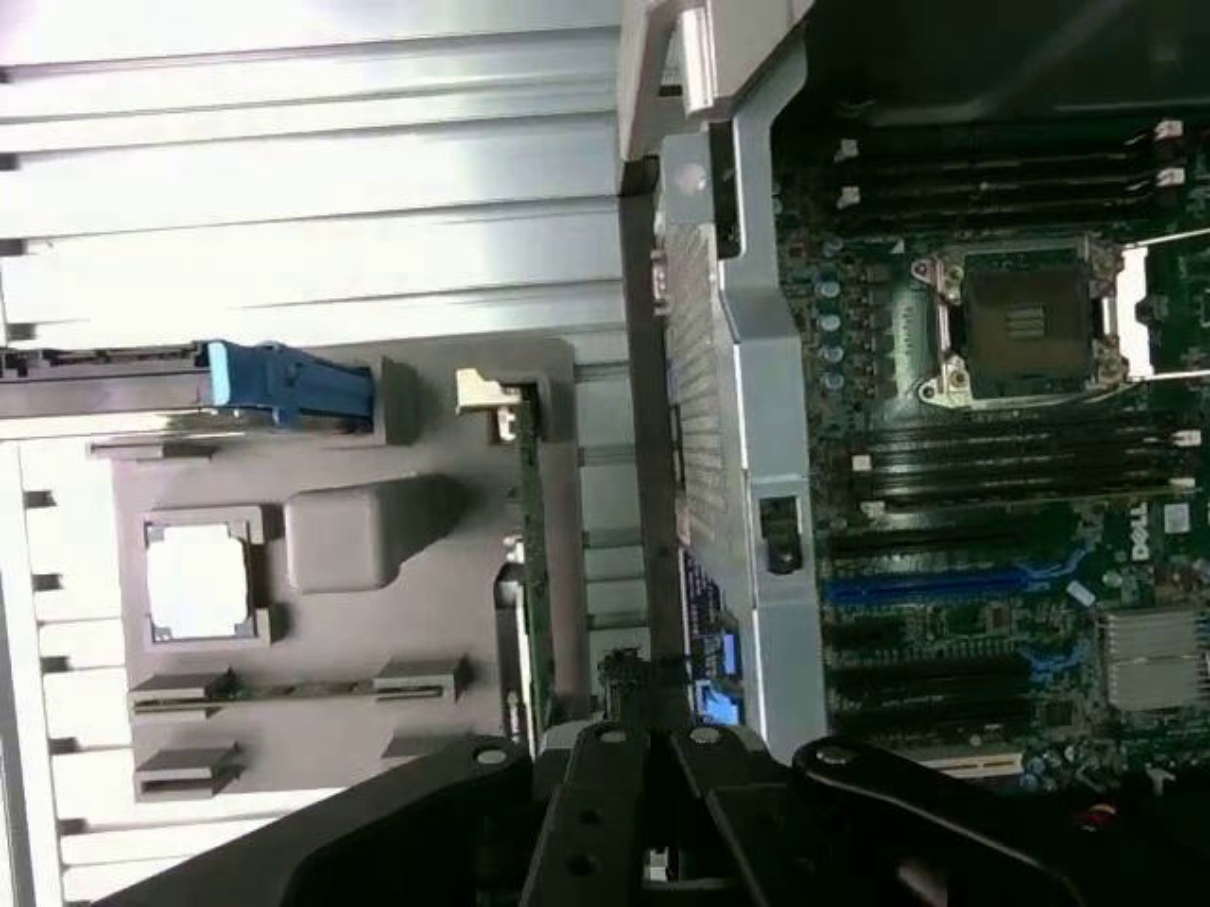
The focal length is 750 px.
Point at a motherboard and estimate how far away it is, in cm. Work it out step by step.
Position in the image: (997, 284)
Edge pixels: (991, 125), (991, 777)
Size in the image = 777 − 125 = 652 px
True size ≈ 29.0 cm
Distance = focal length × true size / size in the image = 750 × 29.0 / 652 = 33.4 cm
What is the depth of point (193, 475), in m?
0.341
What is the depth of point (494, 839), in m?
0.097
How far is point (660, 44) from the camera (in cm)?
20.8
